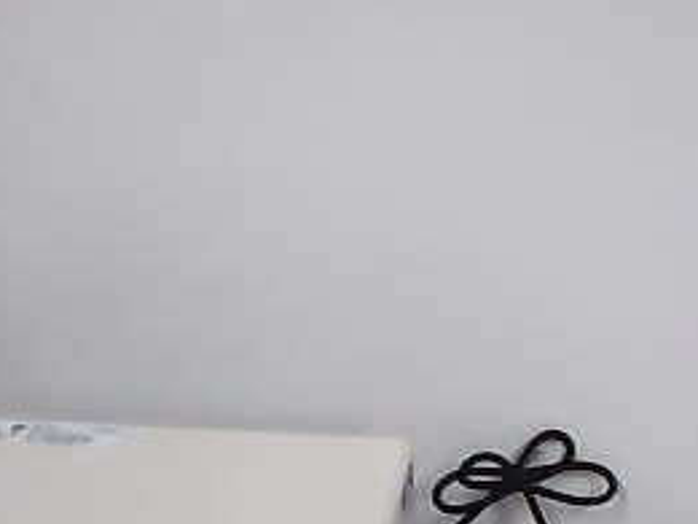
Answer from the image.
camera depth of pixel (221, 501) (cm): 73
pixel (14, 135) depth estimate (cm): 94
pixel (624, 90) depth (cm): 85
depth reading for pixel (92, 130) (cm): 93
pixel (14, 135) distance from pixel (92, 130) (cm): 6
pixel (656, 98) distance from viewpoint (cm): 85
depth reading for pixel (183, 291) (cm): 97
